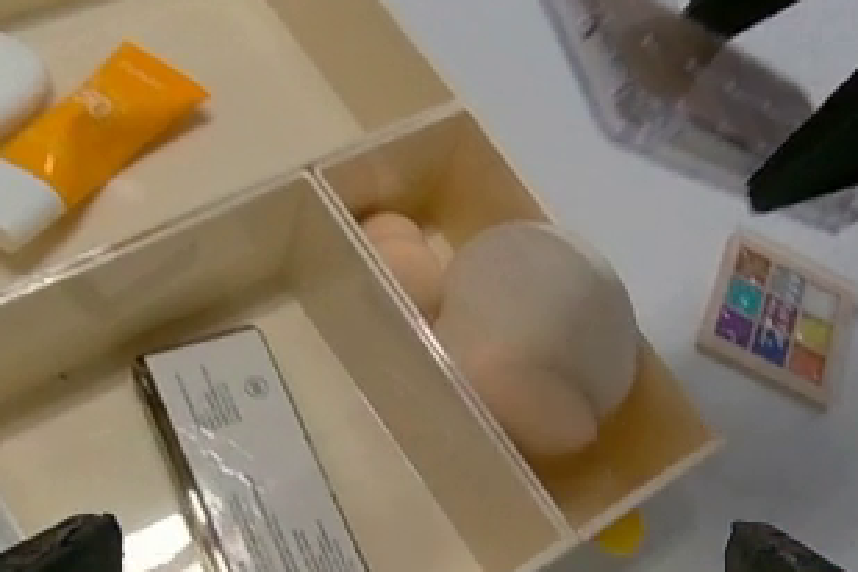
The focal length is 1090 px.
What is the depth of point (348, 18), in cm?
46.2
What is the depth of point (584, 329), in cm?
40.3
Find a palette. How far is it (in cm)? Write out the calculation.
Location: (784, 312)
Edge pixels: (714, 287), (846, 346)
Apparent size = sqrt((846 - 714)^2 + (346 - 287)^2) = 145 px
True size ≈ 7.0 cm
Depth = focal length * true size / apparent size = 1090 * 7.0 / 145 = 52.6 cm
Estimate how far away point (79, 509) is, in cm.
39.3
